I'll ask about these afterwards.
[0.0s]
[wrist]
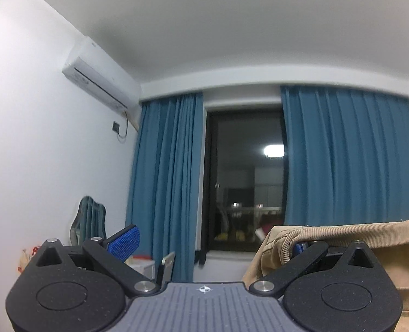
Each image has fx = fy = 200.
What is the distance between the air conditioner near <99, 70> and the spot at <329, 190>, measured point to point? approx. 2.08 metres
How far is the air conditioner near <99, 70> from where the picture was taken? approx. 1.31 metres
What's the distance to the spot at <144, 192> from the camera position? approx. 1.94 metres
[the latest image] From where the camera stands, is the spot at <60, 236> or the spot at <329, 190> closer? the spot at <60, 236>
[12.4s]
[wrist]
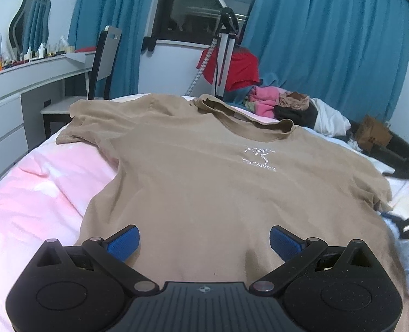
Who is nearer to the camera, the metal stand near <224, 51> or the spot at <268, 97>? the metal stand near <224, 51>
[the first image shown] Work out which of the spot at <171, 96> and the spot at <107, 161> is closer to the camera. the spot at <107, 161>
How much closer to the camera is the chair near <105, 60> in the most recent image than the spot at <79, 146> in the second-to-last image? 0.36 metres
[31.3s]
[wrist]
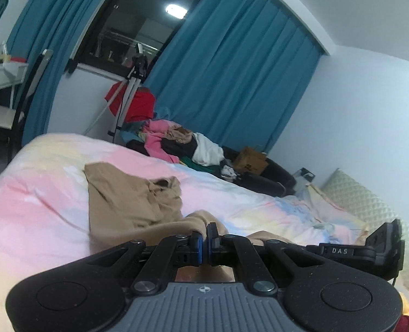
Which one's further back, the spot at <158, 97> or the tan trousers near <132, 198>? the spot at <158, 97>
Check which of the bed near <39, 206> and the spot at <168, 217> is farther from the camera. the spot at <168, 217>
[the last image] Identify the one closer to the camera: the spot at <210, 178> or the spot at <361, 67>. the spot at <210, 178>
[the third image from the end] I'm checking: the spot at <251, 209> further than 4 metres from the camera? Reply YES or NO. NO
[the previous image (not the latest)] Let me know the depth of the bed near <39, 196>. approx. 0.19 metres
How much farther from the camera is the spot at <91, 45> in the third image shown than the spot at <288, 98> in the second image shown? 0.20 metres
